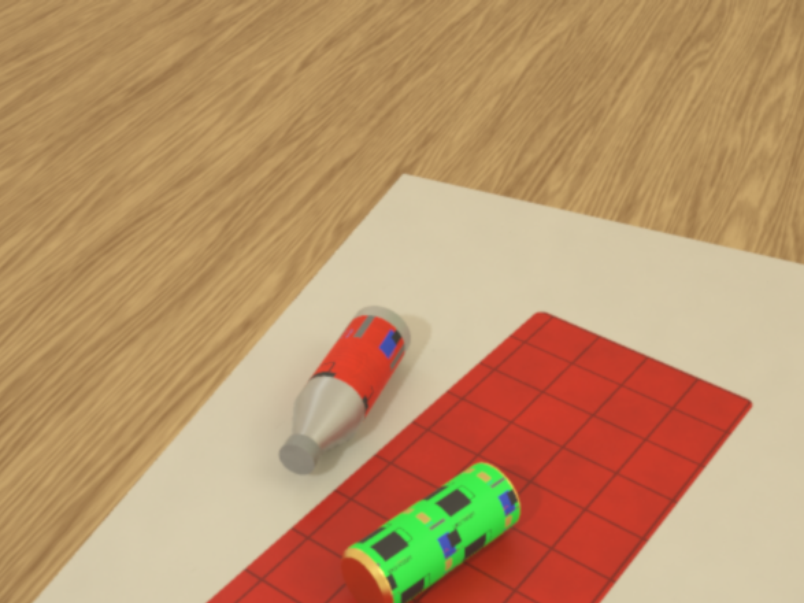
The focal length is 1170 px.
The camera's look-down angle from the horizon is 36 degrees.
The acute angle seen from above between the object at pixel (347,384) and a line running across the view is 69 degrees.
